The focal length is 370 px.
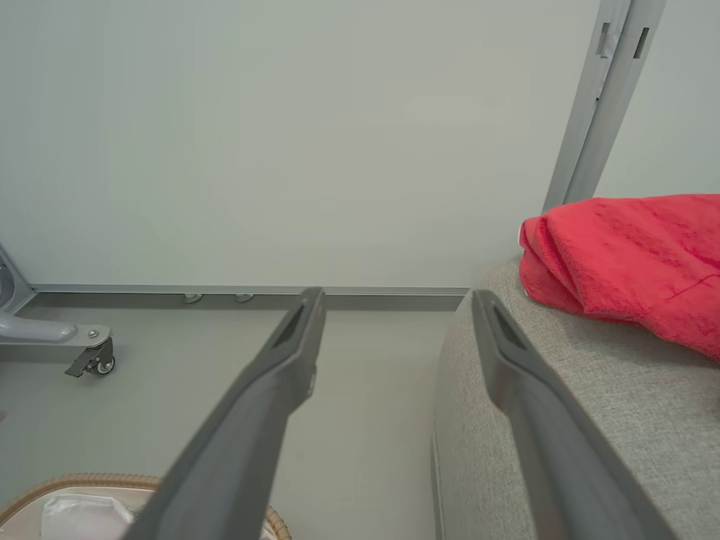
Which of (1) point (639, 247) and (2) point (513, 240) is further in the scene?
(2) point (513, 240)

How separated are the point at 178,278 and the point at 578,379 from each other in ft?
2.262

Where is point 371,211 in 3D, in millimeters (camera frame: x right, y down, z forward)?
(20, -95, 603)

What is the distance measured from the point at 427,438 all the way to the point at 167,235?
0.544 m

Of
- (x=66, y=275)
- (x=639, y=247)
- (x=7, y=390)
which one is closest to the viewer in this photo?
(x=639, y=247)

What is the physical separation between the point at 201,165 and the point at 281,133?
0.457 feet

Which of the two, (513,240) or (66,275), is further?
(66,275)

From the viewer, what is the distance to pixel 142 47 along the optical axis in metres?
0.475

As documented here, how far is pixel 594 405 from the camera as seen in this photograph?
0.202 m

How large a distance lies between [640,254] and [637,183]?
0.437m

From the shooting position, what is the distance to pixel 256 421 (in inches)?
2.80

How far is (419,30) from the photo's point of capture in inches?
17.56

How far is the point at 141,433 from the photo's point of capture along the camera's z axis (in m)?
0.569

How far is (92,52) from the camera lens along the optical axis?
0.481m

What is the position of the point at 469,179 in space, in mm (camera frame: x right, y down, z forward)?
(170, -140, 558)

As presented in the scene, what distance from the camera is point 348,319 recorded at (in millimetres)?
743

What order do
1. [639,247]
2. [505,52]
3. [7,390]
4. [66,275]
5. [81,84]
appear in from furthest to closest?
[66,275] > [7,390] > [81,84] > [505,52] > [639,247]

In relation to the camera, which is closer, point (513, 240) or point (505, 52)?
point (505, 52)

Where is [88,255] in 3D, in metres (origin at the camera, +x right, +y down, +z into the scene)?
(-0.492, -0.026, 0.688)

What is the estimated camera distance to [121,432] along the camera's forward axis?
0.571 m

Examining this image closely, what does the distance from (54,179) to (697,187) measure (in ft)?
3.362

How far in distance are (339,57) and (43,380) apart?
725 millimetres

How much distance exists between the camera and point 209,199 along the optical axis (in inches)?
23.88
